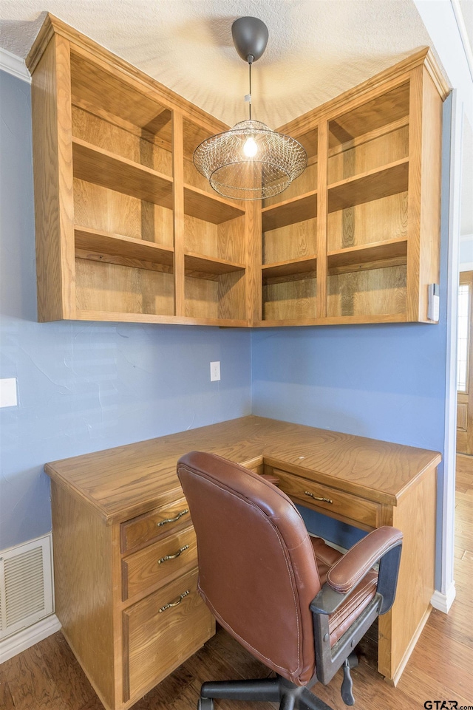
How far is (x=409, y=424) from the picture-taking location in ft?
5.60

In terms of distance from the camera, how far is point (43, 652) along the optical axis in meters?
1.44

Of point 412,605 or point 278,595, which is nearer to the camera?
point 278,595

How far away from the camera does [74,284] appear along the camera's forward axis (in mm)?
1274

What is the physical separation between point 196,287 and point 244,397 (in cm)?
84

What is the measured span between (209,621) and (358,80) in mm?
2428

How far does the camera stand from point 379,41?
129cm

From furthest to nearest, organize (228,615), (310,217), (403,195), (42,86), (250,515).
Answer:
1. (310,217)
2. (403,195)
3. (42,86)
4. (228,615)
5. (250,515)

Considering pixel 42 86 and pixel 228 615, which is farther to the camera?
pixel 42 86

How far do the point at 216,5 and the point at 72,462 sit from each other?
71.4 inches

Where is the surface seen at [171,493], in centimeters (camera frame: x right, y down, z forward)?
(-24, 51, 124)

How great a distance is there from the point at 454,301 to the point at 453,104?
2.93 ft

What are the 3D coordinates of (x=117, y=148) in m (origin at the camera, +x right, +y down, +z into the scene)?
(-0.58, -0.99, 1.63)

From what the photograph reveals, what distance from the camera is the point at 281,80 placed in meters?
1.48

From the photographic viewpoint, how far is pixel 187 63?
1382 millimetres

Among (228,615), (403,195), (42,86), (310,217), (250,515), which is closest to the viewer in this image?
(250,515)

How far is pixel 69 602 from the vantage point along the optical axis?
4.61 ft

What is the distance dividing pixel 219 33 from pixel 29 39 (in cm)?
72

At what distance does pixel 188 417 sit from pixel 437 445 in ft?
4.30

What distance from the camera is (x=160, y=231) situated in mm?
1824

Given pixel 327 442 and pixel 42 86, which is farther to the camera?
pixel 327 442

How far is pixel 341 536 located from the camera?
6.38ft

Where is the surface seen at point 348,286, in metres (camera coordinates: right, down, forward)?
(0.63, -0.39, 1.92)
